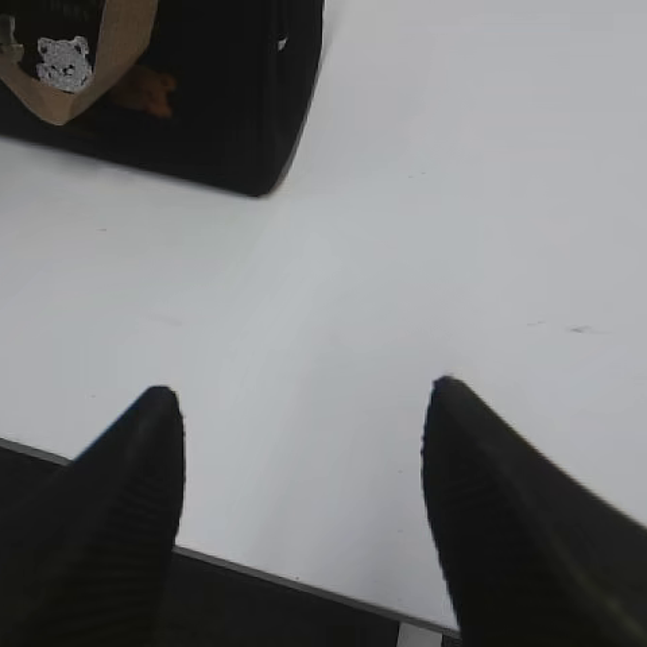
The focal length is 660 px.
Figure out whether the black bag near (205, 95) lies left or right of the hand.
left

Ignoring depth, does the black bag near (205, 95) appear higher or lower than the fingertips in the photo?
higher

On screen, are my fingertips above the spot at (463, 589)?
yes

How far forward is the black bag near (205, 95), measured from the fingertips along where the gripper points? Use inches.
about 11.3 inches

